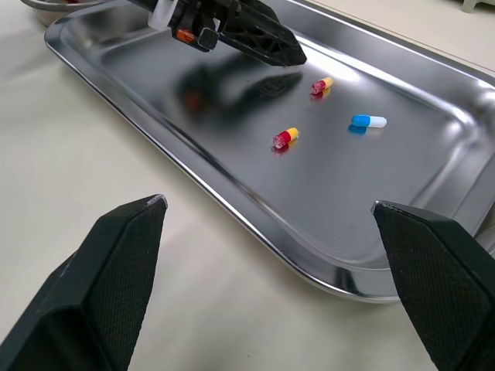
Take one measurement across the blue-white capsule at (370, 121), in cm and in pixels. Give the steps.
Actual size ≈ 2.4 cm
Edge pixels: (352, 119), (386, 123)
Size in the image = sqrt((386 - 352)^2 + (123 - 119)^2) = 34 px
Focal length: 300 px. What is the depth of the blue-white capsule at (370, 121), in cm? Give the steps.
Depth = focal length * actual size / size in the image = 300 * 2.4 / 34 = 21.2 cm
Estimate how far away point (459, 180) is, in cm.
16.7
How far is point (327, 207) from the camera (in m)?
0.161
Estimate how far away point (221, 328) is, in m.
0.121
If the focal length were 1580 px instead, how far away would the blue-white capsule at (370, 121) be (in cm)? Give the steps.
Depth = focal length * actual size / size in the image = 1580 * 2.4 / 34 = 111.5 cm
